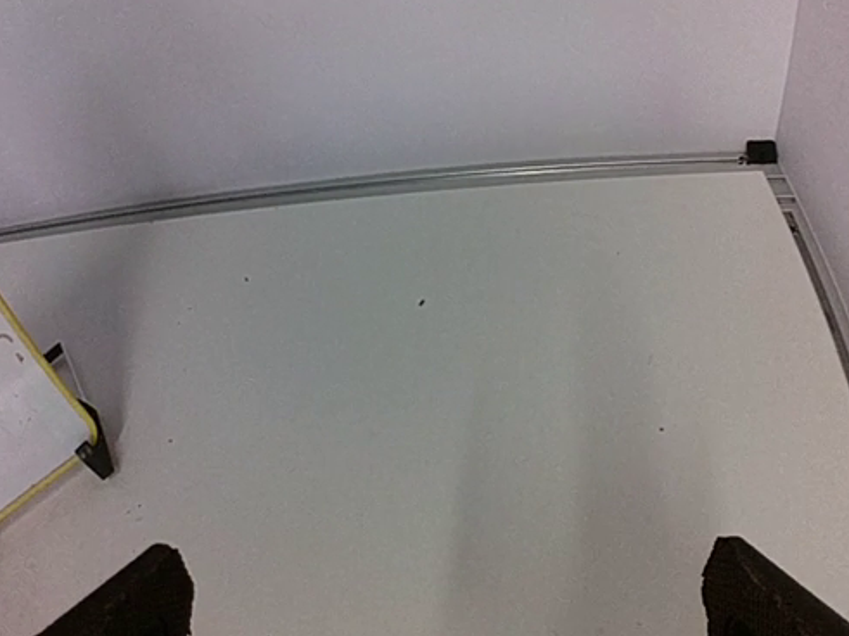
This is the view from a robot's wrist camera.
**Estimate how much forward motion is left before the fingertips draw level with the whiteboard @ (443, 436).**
Roughly 22.5 centimeters.

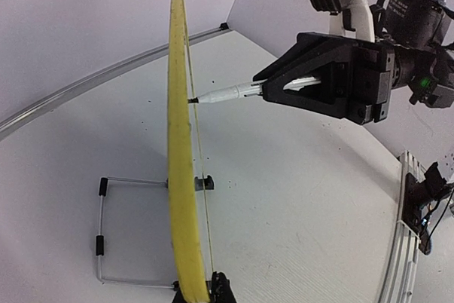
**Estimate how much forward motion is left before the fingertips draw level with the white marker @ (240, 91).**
Roughly 11.6 centimeters.

